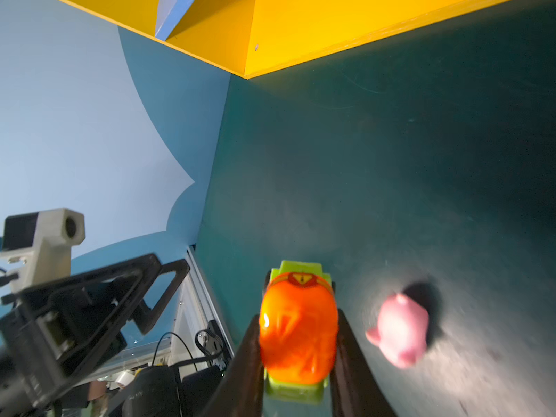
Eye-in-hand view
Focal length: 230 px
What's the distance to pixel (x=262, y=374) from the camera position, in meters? I'd estimate 0.077 meters.
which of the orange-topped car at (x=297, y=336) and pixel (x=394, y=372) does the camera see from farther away Pixel (x=394, y=372) is deeper.
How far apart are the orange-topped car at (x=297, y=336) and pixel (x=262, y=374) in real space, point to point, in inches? The distance is about 0.7 inches.
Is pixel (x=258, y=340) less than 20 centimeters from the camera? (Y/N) Y
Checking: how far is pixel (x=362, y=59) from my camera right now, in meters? Somewhere near 0.209 meters.
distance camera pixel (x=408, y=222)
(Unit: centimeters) Looks like 17.2 centimeters.
